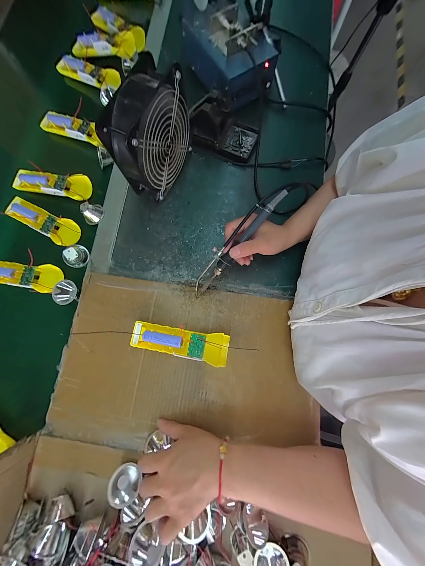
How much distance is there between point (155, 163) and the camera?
0.30m

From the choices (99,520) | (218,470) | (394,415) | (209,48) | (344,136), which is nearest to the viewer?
(394,415)

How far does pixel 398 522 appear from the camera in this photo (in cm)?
17.1

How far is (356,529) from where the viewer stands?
19.9 cm

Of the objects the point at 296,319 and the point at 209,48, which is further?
the point at 209,48

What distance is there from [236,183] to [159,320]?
30.6 cm

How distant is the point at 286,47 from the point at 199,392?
0.61m

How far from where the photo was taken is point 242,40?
0.976 ft

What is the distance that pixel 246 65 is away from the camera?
1.049ft

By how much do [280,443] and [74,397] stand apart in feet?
1.10

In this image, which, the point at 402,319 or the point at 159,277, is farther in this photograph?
the point at 159,277

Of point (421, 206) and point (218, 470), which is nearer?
point (421, 206)

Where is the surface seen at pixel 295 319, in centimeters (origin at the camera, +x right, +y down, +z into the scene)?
(12.2, 5.4, 28.3)

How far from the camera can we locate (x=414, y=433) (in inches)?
5.64

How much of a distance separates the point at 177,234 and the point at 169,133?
0.16 metres

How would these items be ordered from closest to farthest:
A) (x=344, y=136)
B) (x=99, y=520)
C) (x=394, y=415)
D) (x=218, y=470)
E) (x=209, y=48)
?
(x=394, y=415) → (x=218, y=470) → (x=99, y=520) → (x=209, y=48) → (x=344, y=136)

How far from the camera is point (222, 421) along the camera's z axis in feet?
1.01

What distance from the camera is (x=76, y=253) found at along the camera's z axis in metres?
0.34

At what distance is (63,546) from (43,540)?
3.0 cm

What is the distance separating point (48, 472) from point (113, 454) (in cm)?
9.8

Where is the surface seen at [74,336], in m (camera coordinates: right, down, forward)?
(-0.239, 0.092, 0.332)

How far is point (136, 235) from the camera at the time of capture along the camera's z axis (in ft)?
1.22

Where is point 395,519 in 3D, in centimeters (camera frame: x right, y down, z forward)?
(16.5, 21.4, 17.4)
